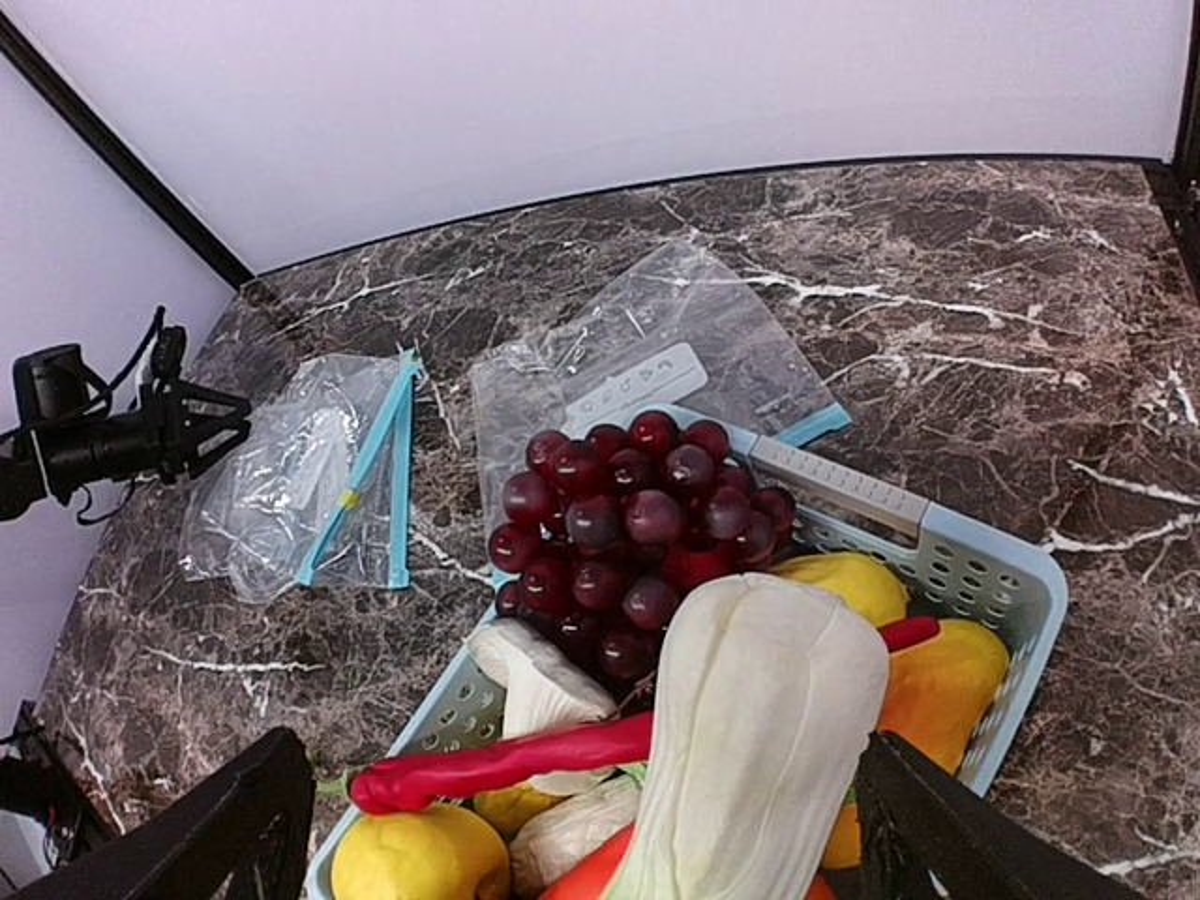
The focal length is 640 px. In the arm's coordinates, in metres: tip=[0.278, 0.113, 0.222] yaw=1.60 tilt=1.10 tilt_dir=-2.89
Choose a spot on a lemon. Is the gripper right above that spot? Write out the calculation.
Lemon: at (439, 852)
Spot straight below the gripper: (688, 797)
Offset right in the image ≈ -0.119 m
Offset up in the image ≈ -0.018 m
Image right, in the arm's axes = (cos(yaw), sin(yaw)) = (cos(1.60), sin(1.60)) = (-0.029, 1.000)
Image up, in the arm's axes = (-sin(yaw), cos(yaw)) = (-1.000, -0.029)
Move = offset right * image right + offset up * image up = -0.119 * (-0.029, 1.000) + (-0.018) * (-1.000, -0.029) = (0.021, -0.118) m
Target = tip + move = (0.278, 0.113) + (0.021, -0.118) = (0.299, -0.005) m
Distance to move = sqrt(0.021^2 + (-0.118)^2) = 0.120 m
Lined up (within 0.02 m)? 0.120 >= 0.02, so no
